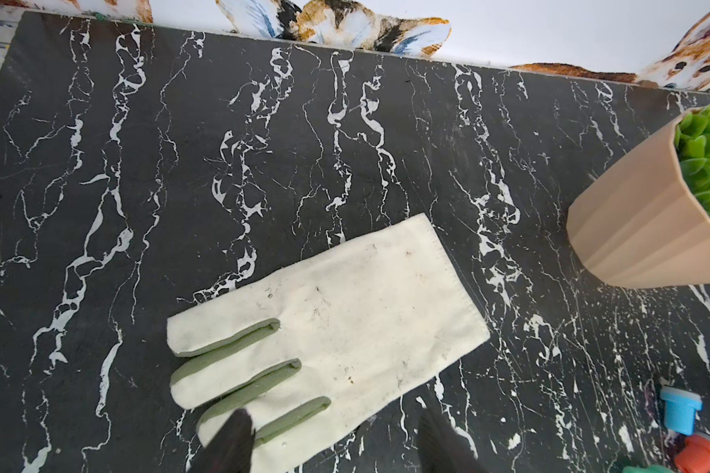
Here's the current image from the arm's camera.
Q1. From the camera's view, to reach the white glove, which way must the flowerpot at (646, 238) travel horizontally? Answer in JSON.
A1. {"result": "left"}

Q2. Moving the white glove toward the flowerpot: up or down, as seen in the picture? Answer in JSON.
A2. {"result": "up"}

